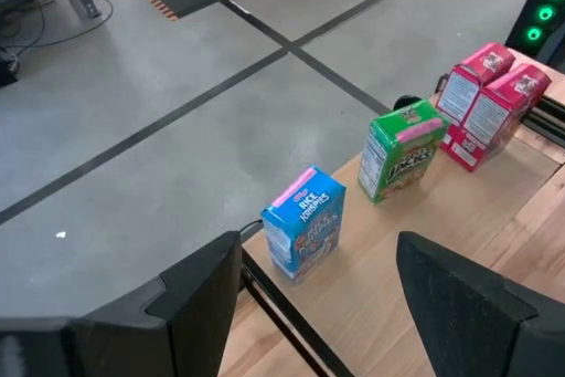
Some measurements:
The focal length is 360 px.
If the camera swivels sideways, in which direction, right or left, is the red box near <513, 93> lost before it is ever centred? left
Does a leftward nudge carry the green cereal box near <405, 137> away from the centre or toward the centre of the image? toward the centre
